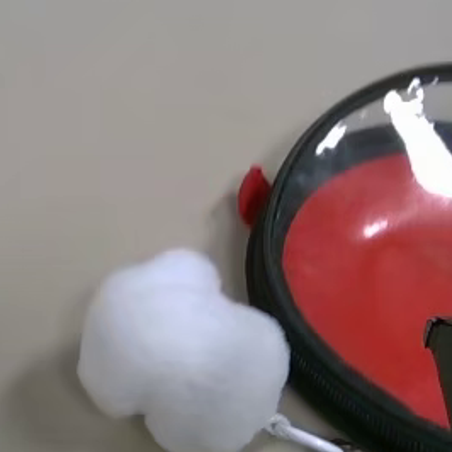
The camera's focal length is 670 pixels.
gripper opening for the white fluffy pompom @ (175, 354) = 5.8 cm
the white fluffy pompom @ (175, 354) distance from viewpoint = 17.3 cm
